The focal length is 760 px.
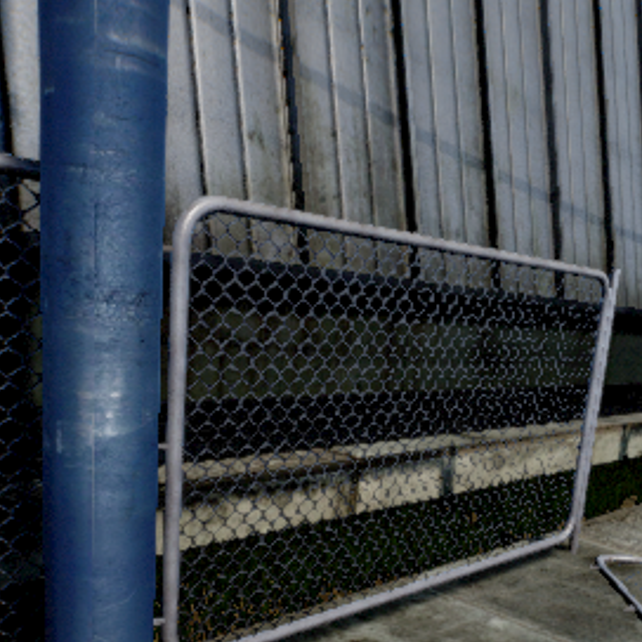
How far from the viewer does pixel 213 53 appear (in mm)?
6586

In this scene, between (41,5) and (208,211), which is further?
(208,211)

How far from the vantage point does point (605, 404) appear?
35.6ft

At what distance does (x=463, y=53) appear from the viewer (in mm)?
8969

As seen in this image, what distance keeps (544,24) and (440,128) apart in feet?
9.24

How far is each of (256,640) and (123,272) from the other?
2202mm

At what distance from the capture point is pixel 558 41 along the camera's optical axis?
10.5m

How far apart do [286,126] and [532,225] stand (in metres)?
3.88

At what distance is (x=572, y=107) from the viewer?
10574 mm

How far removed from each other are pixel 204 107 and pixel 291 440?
8.97ft

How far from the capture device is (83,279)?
201 centimetres

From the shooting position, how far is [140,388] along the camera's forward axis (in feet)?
6.82

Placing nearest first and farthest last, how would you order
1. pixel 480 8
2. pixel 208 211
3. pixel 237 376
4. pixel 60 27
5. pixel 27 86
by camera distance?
pixel 60 27, pixel 208 211, pixel 27 86, pixel 237 376, pixel 480 8

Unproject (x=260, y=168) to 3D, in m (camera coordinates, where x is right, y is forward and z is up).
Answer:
(-0.46, 6.73, 1.19)

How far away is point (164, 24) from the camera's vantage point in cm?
210

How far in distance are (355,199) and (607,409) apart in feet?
18.4

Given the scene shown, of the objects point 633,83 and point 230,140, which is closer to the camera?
point 230,140

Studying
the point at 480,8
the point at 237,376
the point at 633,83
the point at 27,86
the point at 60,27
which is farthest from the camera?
the point at 633,83

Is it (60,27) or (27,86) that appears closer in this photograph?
(60,27)

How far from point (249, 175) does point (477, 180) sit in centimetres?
327

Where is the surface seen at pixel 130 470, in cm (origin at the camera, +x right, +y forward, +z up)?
(-50, 206, -42)

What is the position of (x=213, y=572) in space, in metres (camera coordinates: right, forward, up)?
(-0.72, 4.98, -1.71)

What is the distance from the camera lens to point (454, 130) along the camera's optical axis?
8661 mm
